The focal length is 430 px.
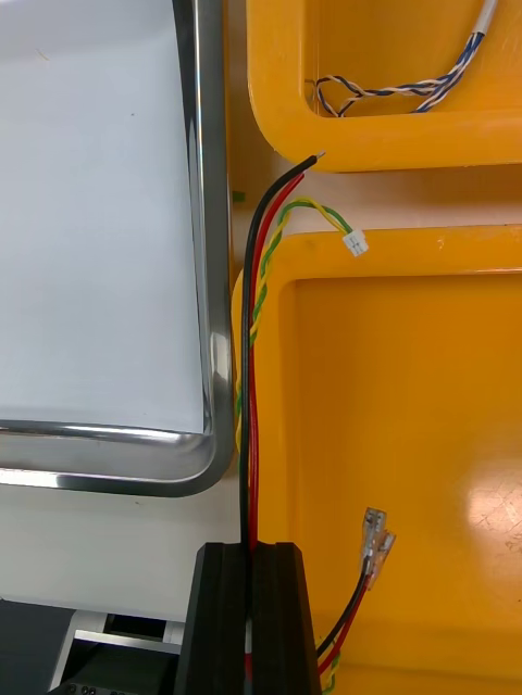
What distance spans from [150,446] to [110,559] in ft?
0.350

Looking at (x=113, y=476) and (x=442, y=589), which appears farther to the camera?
(x=442, y=589)

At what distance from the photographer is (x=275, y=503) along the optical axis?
0.580ft

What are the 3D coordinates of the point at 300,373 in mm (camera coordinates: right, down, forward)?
(25, 14, 224)

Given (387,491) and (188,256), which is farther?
(387,491)

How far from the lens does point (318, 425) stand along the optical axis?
0.764 ft

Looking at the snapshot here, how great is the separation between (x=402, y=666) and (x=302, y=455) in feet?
0.543

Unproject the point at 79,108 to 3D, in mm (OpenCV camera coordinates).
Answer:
(-80, -111, 197)

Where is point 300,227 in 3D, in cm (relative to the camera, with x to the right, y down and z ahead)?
(2.3, -5.6, 20.2)

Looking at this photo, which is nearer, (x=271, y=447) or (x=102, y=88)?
(x=271, y=447)

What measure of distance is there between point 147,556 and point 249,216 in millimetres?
227

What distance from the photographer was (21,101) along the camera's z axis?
19.9 cm

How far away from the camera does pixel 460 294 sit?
20.1cm

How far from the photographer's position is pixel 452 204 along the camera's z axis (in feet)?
0.622

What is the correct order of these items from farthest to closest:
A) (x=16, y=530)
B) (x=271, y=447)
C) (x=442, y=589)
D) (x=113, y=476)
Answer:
(x=16, y=530) > (x=442, y=589) > (x=113, y=476) > (x=271, y=447)

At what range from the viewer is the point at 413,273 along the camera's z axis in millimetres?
138

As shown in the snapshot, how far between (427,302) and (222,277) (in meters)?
0.099

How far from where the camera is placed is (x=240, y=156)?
19.7 cm

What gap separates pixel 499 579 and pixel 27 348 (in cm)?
30.4

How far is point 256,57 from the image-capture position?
125mm

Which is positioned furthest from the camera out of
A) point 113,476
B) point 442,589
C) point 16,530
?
point 16,530

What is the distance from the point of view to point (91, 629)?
550 mm

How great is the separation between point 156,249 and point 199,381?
7.3cm
